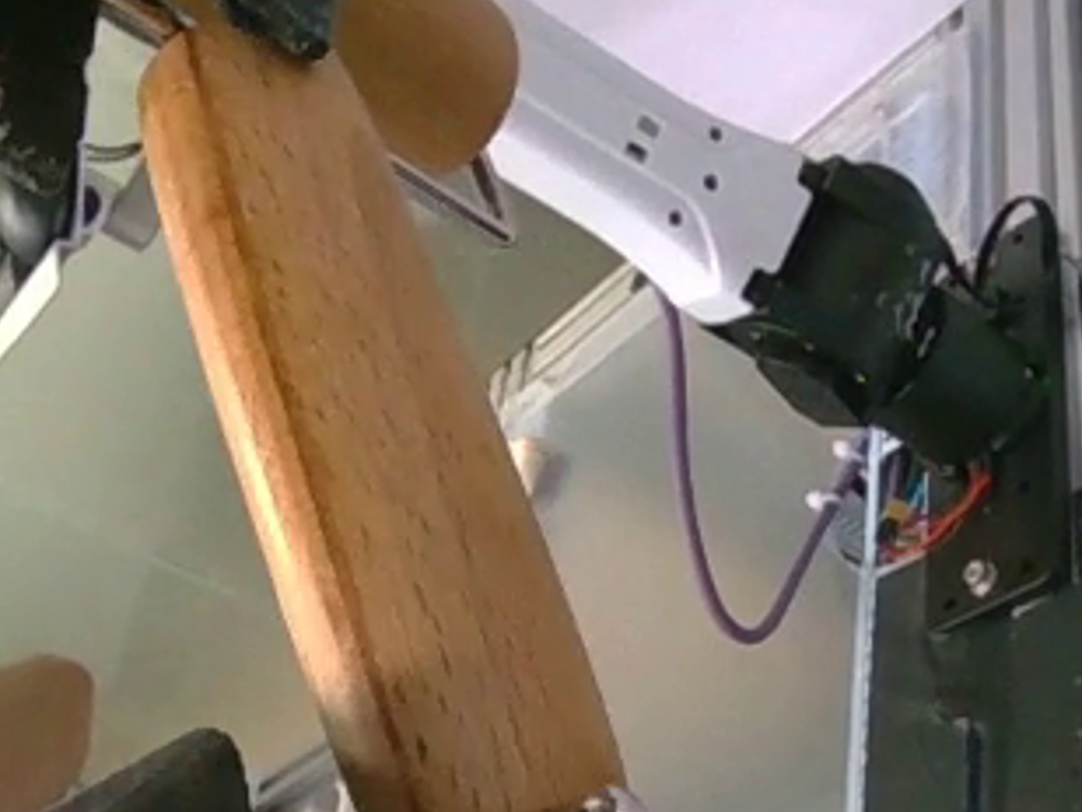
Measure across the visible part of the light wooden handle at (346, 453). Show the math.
Physical span ~ 2.3 cm
Edge pixels: (245, 491), (485, 403)
Apparent span = sqrt((485 - 245)**2 + (491 - 403)**2) = 256 px
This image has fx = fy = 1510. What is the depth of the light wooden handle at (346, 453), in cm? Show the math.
Distance = focal length * physical span / apparent span = 1510 * 2.3 / 256 = 13.6 cm
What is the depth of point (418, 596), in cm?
13.1
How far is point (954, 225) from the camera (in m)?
0.750
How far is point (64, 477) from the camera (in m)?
1.736
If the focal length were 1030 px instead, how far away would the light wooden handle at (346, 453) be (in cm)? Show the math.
Distance = focal length * physical span / apparent span = 1030 * 2.3 / 256 = 9.3 cm
